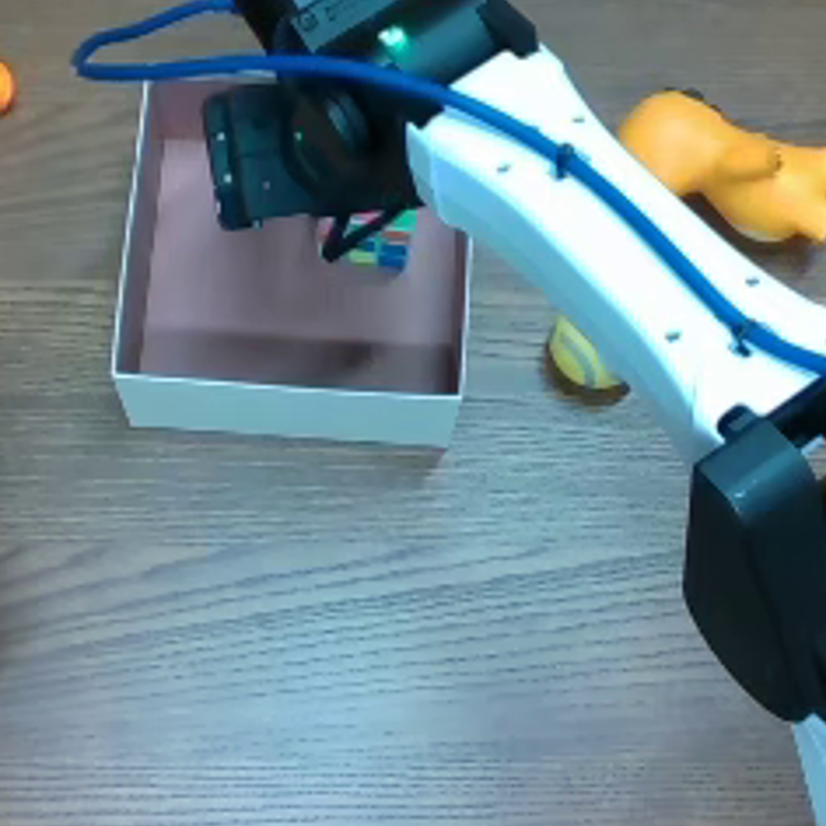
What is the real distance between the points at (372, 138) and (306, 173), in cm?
14.2
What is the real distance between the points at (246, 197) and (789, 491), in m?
0.361
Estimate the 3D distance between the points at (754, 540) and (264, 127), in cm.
37.5
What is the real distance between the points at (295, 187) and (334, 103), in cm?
16.9
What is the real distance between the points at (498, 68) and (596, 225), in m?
0.082
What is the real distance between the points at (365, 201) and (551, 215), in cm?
24.1
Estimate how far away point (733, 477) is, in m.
0.489
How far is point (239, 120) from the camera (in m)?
0.774
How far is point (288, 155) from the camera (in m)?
0.764
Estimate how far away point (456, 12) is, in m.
0.612
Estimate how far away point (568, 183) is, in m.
0.561
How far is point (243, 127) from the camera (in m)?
0.775
